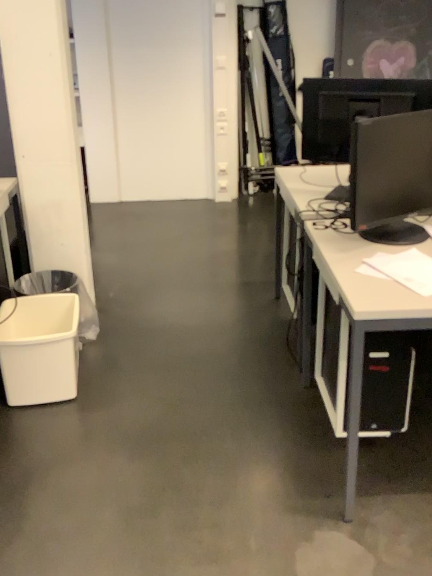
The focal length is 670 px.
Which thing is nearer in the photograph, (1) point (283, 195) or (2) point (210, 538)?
(2) point (210, 538)

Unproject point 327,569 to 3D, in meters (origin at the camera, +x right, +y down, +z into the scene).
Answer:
(0.32, 0.80, 1.96)

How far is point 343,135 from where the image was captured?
9.02 feet

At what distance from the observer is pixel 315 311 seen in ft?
8.22

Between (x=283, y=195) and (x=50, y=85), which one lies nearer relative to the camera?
(x=50, y=85)

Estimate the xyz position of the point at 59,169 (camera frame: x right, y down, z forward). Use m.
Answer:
(-0.75, -0.56, 3.16)

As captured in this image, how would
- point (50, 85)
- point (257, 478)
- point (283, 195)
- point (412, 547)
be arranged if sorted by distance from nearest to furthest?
point (412, 547), point (257, 478), point (50, 85), point (283, 195)

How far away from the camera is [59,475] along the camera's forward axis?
2347 millimetres

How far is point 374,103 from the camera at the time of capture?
2.56m

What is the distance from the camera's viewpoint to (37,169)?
10.2ft

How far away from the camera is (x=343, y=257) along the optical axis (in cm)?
217

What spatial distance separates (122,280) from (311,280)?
1604mm

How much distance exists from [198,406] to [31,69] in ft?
5.42

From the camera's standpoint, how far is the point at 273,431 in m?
2.55

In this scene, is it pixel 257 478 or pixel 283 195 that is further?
pixel 283 195

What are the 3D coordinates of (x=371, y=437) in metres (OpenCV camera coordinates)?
(0.56, 0.53, 2.42)

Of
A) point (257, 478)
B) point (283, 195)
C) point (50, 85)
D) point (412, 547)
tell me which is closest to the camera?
point (412, 547)

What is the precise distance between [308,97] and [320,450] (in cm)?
147

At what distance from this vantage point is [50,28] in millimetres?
2881

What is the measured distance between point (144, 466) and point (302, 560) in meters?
0.66

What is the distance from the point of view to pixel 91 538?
2.09 m

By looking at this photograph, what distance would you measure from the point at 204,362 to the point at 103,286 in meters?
1.05

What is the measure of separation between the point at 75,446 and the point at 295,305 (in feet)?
3.59
